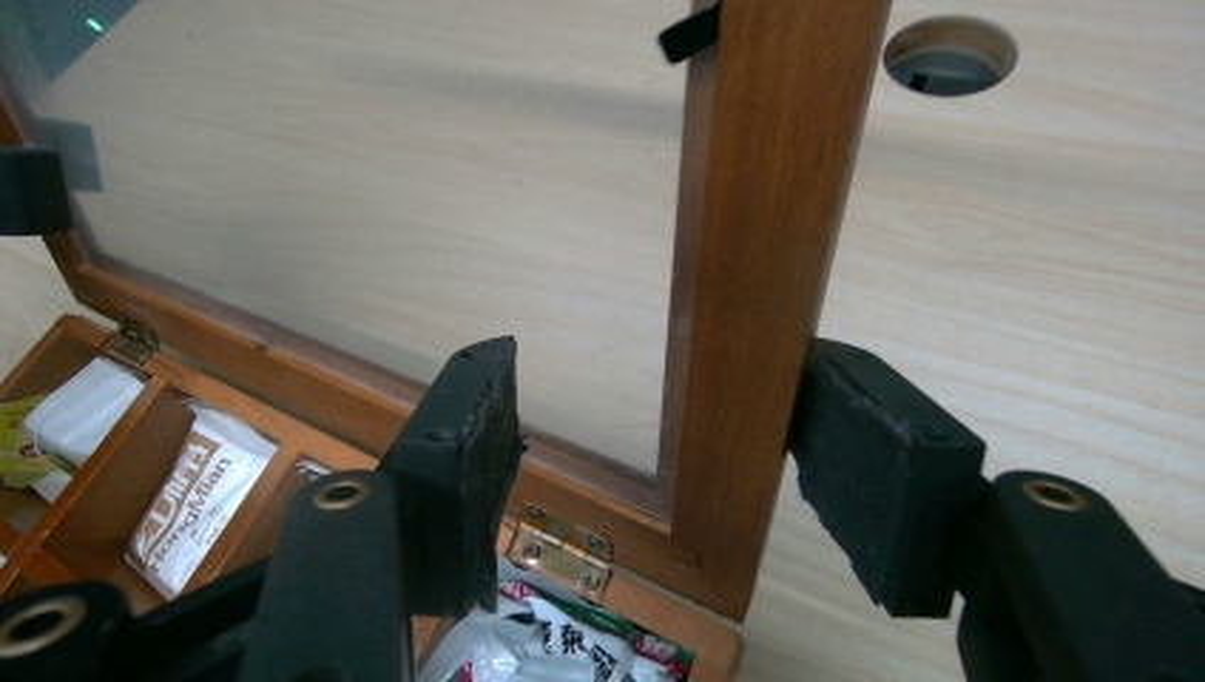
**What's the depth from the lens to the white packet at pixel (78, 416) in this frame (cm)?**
about 20.7 centimeters

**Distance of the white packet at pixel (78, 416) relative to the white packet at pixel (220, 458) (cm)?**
about 5.6 centimeters

